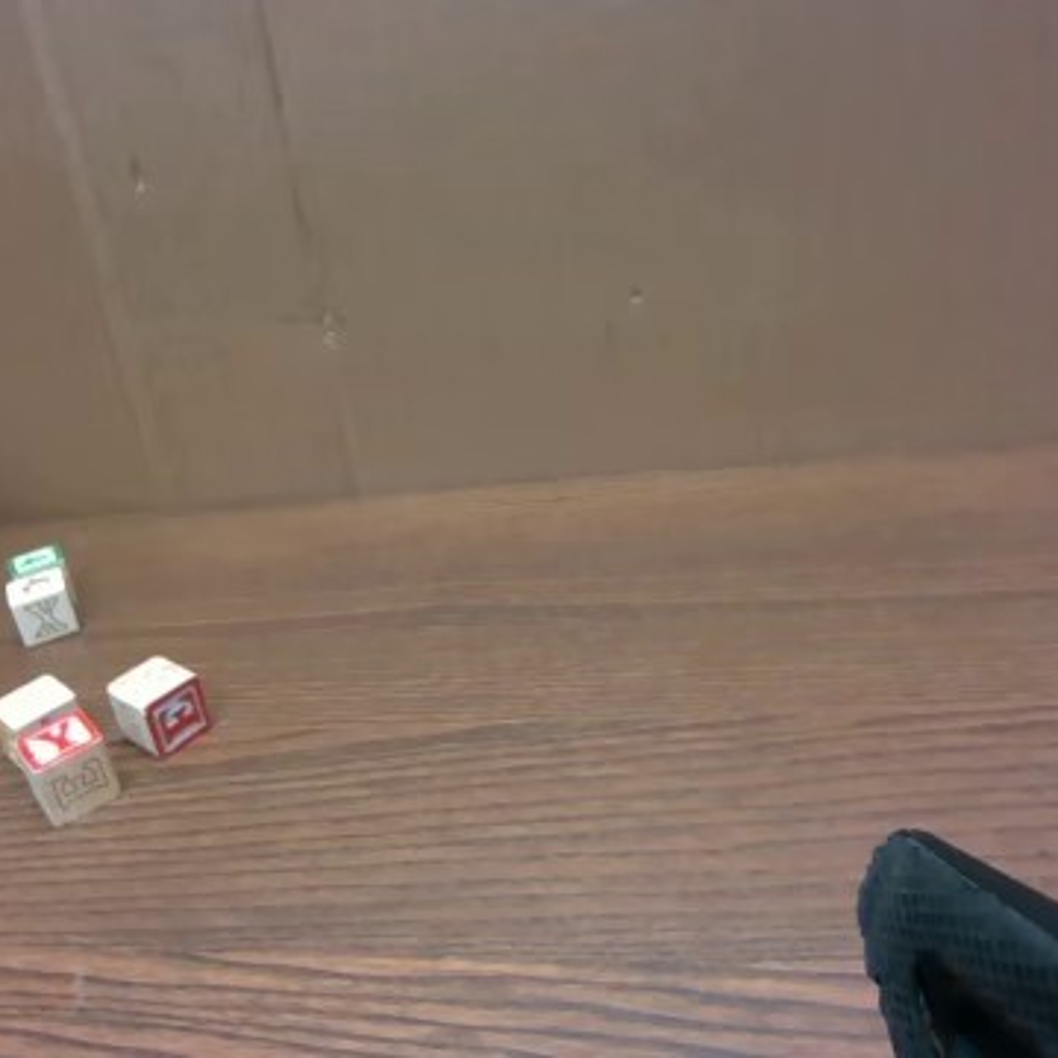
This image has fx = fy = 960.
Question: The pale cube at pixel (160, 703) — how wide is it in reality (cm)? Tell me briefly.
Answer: 3.6 centimeters, roughly.

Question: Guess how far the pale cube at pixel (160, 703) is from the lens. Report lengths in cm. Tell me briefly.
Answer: I'd say 41.3 centimeters.

